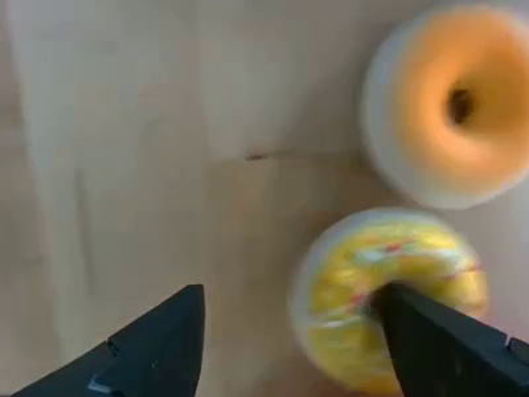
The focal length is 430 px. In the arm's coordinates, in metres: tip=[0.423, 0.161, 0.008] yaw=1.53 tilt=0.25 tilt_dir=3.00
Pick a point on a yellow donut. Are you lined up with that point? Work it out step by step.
Yellow donut: pixel (372, 310)
Spot straight below the gripper: (303, 309)
Gap right in the picture ≈ 0.016 m
Gap up in the picture ≈ 0.002 m
Picture right, in the arm's axes = (cos(yaw), sin(yaw)) = (cos(1.53), sin(1.53)) = (0.041, 0.999)
Picture up, in the arm's axes = (-sin(yaw), cos(yaw)) = (-0.999, 0.041)
Move = gap right · picture right + gap up · picture up = 0.016 · (0.041, 0.999) + 0.002 · (-0.999, 0.041) = (-0.001, 0.016) m
Target = tip + move = (0.423, 0.161) + (-0.001, 0.016) = (0.422, 0.177) m
Distance to move = √((-0.001)² + 0.016²) = 0.016 m
Lined up (within 0.02 m)? 0.016 < 0.02, so yes
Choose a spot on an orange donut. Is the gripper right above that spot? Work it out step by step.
Orange donut: pixel (463, 106)
Spot straight below the gripper: (303, 309)
Gap right in the picture ≈ 0.036 m
Gap up in the picture ≈ 0.050 m
Picture right, in the arm's axes = (cos(yaw), sin(yaw)) = (cos(1.53), sin(1.53)) = (0.041, 0.999)
Picture up, in the arm's axes = (-sin(yaw), cos(yaw)) = (-0.999, 0.041)
Move = gap right · picture right + gap up · picture up = 0.036 · (0.041, 0.999) + 0.050 · (-0.999, 0.041) = (-0.048, 0.038) m
Target = tip + move = (0.423, 0.161) + (-0.048, 0.038) = (0.375, 0.199) m
Distance to move = √((-0.048)² + 0.038²) = 0.061 m
Lined up (within 0.02 m)? 0.061 ≥ 0.02, so no
